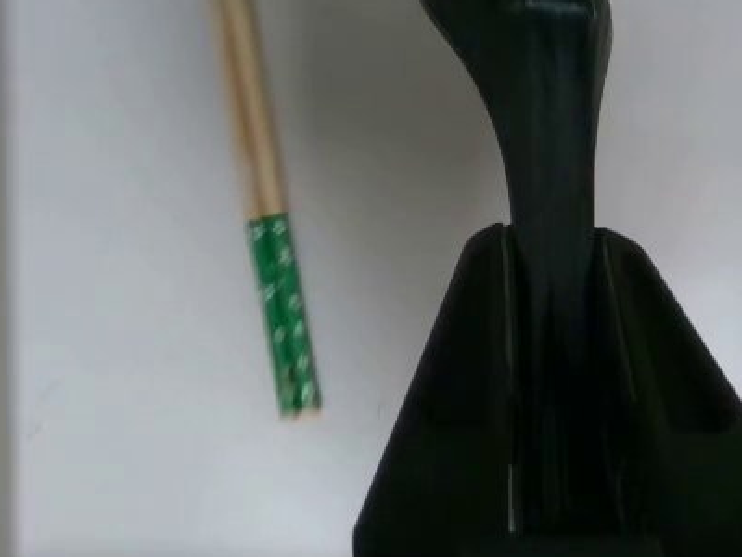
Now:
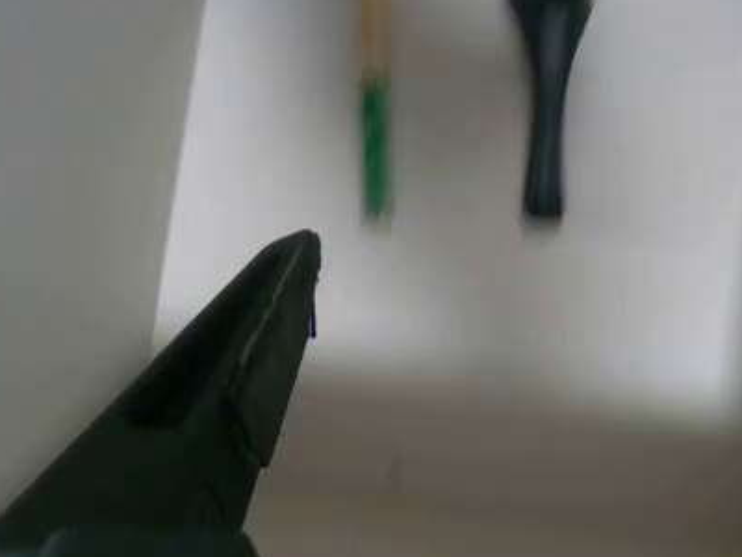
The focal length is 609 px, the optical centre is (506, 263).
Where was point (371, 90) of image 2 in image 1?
[266, 230]
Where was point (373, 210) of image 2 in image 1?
[292, 400]
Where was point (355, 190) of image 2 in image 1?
[261, 369]
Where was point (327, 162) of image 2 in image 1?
[217, 337]
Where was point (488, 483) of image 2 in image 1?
out of view
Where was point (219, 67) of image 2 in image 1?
[41, 232]
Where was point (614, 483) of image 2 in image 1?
out of view
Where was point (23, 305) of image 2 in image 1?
out of view
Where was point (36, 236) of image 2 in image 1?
out of view
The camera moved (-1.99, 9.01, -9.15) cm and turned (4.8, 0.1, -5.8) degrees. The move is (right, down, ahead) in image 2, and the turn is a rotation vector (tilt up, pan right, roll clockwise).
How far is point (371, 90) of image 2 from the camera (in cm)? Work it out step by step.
Same point in image 1: (266, 230)
Lens distortion: small
With the camera's turn undone = (266, 230) rotated by (-4.8, -0.1, 5.8) degrees = (267, 257)
Parallax in y = 257 - 90 = 167 px
Pixels from centre = 257 - 263 = -6 px
Depth = (focal length * move down - pixels from centre * move ahead) / parallax = (609 * 9.01 - (-6) * (-9.15)) / 167 = (5487.09 - 54.9) / 167 = 5432.19 / 167 = 32.5 cm
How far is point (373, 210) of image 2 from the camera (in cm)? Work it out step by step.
Same point in image 1: (292, 400)
Lens distortion: small
With the camera's turn undone = (292, 400) rotated by (-4.8, -0.1, 5.8) degrees = (271, 432)
Parallax in y = 432 - 210 = 222 px
Pixels from centre = 432 - 263 = 169 px
Depth = (focal length * move down - pixels from centre * move ahead) / parallax = (609 * 9.01 - 169 * (-9.15)) / 222 = (5487.09 - (-1546.35)) / 222 = 7033.44 / 222 = 31.7 cm
